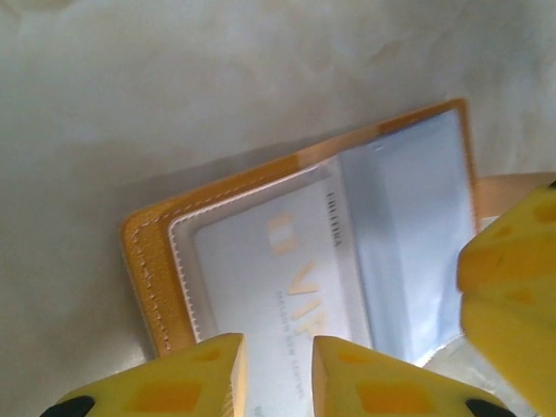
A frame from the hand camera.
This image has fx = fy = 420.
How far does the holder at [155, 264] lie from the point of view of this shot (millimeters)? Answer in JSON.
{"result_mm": 103}
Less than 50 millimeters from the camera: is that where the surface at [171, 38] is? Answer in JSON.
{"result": false}
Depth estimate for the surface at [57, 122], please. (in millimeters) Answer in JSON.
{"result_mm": 92}
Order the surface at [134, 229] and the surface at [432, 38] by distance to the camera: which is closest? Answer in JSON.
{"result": "surface at [134, 229]"}
